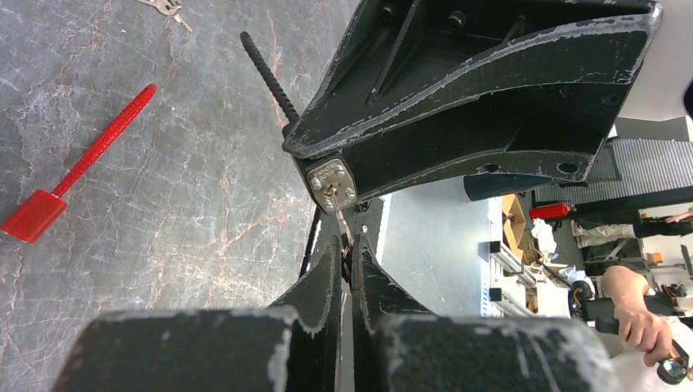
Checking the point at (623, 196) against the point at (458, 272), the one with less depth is the point at (458, 272).
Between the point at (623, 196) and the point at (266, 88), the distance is 435.5 centimetres.
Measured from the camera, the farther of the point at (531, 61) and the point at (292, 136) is the point at (292, 136).
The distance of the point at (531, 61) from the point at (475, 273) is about 68.9 centimetres.
